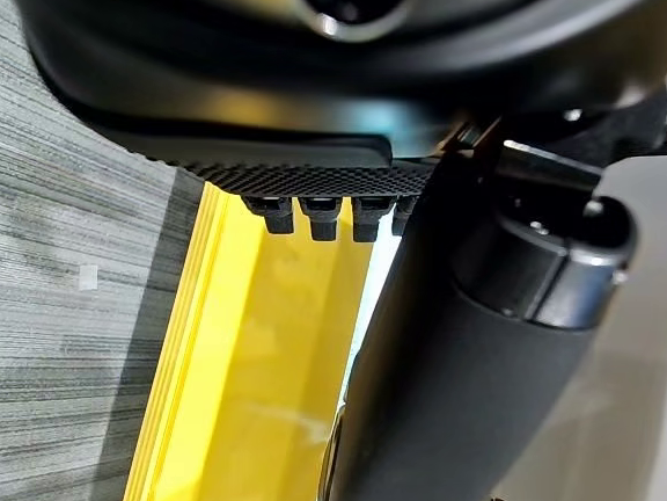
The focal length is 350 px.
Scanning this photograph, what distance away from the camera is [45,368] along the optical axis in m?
0.566

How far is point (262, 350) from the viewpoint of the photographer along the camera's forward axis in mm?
658

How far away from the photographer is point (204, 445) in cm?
58.1

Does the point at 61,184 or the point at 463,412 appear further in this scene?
the point at 61,184

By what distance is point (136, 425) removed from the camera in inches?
27.03

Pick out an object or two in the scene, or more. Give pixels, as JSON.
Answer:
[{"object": "yellow shelf", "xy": [251, 368]}]

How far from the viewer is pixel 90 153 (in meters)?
0.584

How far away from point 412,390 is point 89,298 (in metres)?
0.687

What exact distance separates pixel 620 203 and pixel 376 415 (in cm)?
5.4

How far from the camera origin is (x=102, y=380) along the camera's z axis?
633mm

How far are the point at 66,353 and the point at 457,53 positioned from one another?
0.727 meters

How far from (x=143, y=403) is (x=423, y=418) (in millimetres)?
781

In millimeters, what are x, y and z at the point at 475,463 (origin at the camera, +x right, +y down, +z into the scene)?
(28, 42, 66)

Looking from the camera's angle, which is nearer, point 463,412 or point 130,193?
point 463,412

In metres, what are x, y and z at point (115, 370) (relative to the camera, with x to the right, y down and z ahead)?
(-0.391, 0.217, 0.647)

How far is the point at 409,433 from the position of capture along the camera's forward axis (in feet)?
0.217

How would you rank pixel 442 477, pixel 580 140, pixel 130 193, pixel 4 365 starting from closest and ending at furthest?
pixel 580 140 → pixel 442 477 → pixel 4 365 → pixel 130 193

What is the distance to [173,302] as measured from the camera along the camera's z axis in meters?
0.715
